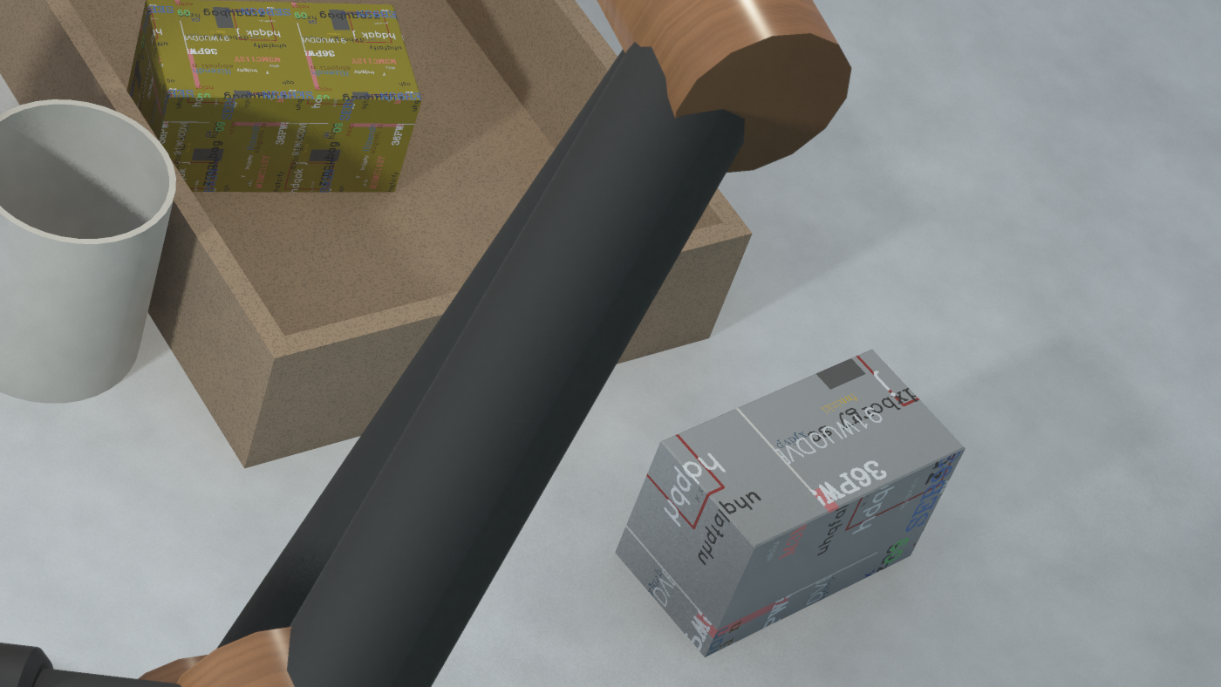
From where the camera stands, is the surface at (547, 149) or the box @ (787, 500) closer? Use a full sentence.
From the camera's viewpoint, the closer of the surface at (547, 149) and the box @ (787, 500) is the box @ (787, 500).
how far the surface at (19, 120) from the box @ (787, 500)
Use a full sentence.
The distance separating the surface at (19, 120) and the box @ (787, 500) is roughly 0.4 metres.
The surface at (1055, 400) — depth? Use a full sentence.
The surface at (1055, 400) has a depth from the camera of 1.6 metres.
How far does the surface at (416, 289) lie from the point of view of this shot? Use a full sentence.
Measured from the camera, the surface at (416, 289) is 1.6 metres away.
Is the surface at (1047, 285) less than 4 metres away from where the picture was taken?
Yes.
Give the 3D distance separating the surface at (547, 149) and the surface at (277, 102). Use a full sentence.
distance from the surface at (547, 149) to the surface at (277, 102) is roughly 0.2 metres
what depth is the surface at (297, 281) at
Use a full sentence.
The distance from the camera to the surface at (297, 281) is 1.6 metres.
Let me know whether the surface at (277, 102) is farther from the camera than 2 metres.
No.
